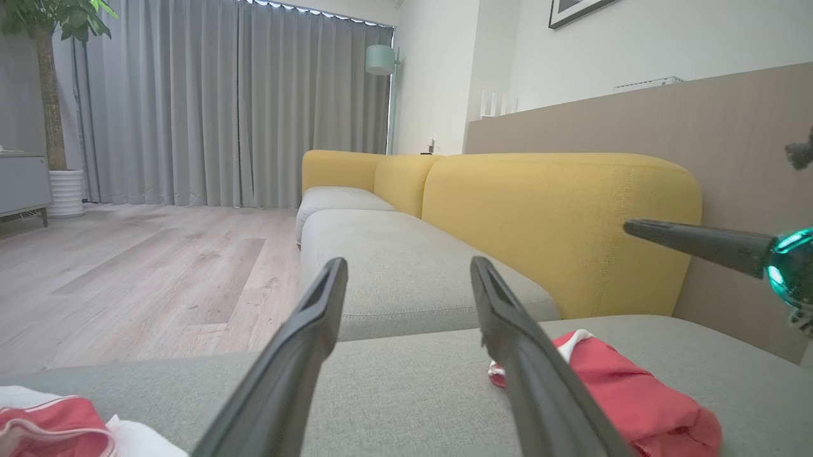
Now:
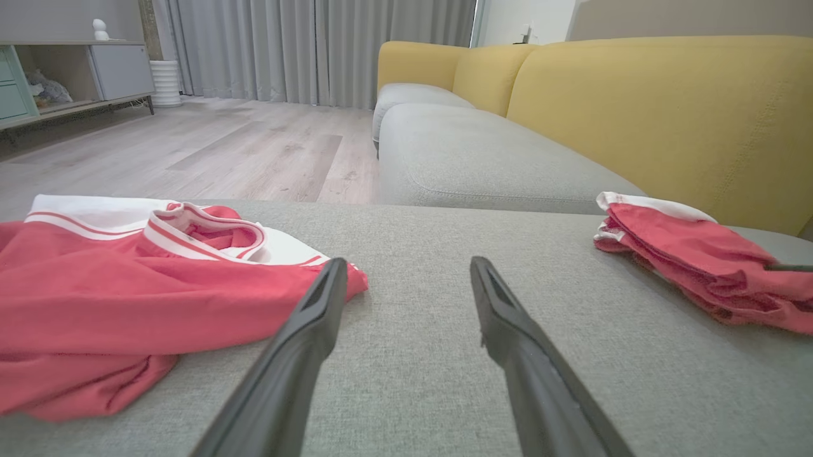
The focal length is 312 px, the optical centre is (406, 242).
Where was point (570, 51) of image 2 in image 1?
[466, 163]
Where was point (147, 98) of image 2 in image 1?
[42, 209]
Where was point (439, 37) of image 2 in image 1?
[358, 141]
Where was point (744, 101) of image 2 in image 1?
[600, 208]
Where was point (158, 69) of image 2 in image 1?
[59, 179]
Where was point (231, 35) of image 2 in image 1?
[148, 145]
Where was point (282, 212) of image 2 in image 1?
[153, 389]
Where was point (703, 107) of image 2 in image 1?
[571, 213]
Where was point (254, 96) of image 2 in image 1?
[170, 201]
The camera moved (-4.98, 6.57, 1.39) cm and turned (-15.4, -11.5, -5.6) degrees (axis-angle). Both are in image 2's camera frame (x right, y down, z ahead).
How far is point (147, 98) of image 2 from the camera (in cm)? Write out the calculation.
In image 1: (42, 209)
Lens distortion: too large to triangulate
Estimated depth: about 223.1 cm
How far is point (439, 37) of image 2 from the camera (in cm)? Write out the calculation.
In image 1: (358, 141)
Lens distortion: small
With the camera's turn undone = (358, 141) rotated by (15.4, 11.5, 5.6) degrees = (435, 36)
Shift in x = 435 - 439 = -4 px, too small to triangulate
Estimated depth: about 311.0 cm
